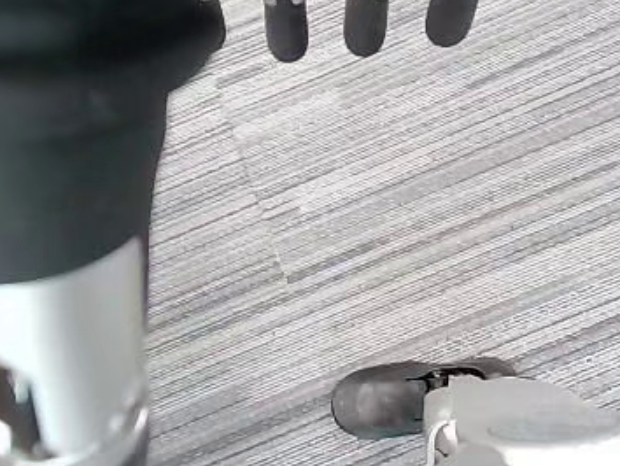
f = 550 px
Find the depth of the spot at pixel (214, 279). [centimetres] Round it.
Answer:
Roughly 59 cm.
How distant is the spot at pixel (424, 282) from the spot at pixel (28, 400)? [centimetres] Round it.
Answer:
Roughly 53 cm.
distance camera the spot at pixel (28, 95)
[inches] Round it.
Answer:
Roughly 2 in.
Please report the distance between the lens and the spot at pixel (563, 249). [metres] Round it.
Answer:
Roughly 0.59 m.
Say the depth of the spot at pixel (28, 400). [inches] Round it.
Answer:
Roughly 3 in.
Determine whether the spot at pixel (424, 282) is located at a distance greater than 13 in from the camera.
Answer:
Yes.
